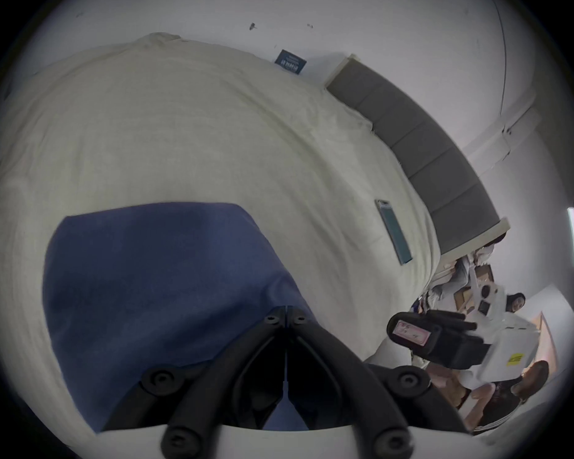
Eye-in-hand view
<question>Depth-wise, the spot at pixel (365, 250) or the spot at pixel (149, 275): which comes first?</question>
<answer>spot at pixel (149, 275)</answer>
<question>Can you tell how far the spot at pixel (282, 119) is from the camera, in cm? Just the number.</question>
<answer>31.3</answer>
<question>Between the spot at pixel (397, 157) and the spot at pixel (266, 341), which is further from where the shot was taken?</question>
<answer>spot at pixel (397, 157)</answer>
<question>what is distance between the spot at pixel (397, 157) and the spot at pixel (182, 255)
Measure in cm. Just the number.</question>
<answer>79.1</answer>
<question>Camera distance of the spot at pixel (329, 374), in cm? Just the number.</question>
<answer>4.9</answer>
